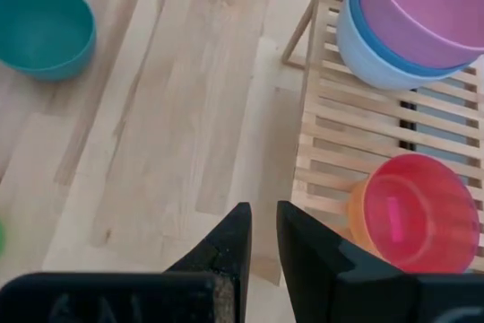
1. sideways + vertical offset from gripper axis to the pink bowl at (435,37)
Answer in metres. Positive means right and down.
(0.157, -0.070)
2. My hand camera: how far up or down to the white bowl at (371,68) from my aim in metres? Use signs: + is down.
-0.042
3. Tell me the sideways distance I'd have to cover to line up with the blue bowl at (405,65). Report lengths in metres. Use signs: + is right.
0.153
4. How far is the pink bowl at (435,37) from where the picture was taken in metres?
0.240
